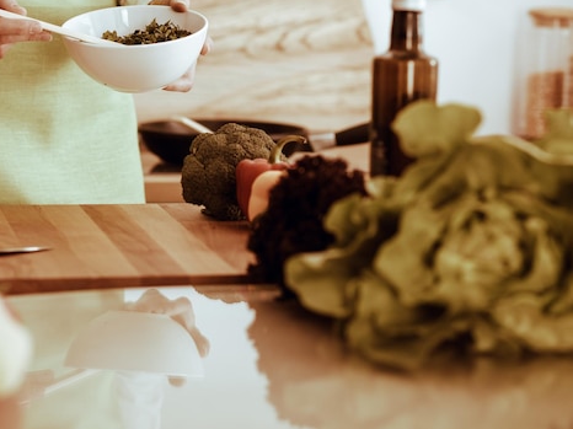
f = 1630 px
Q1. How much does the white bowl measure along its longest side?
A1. The overall length of the white bowl works out to 17 centimeters.

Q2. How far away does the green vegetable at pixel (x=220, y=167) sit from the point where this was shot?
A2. The z-distance from the camera to the green vegetable at pixel (x=220, y=167) is 190 centimeters.

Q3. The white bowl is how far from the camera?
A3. The white bowl lies at roughly 197 centimeters from the camera.

